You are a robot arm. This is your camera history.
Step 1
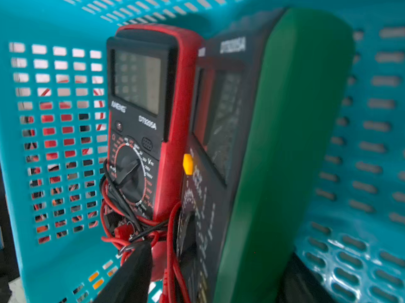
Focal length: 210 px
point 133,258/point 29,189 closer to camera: point 133,258
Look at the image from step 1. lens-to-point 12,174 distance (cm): 18.1
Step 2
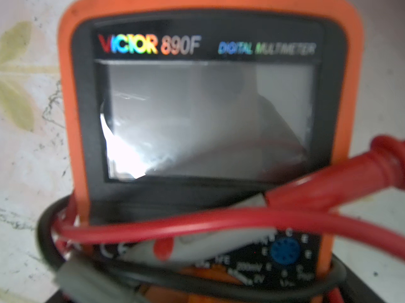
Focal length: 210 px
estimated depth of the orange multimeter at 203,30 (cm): 5.3
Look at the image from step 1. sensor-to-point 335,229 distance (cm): 11.3
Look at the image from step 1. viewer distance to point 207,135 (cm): 10.1
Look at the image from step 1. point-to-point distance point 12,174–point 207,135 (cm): 18.0
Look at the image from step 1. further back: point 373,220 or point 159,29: point 159,29
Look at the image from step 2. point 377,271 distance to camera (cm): 10.6
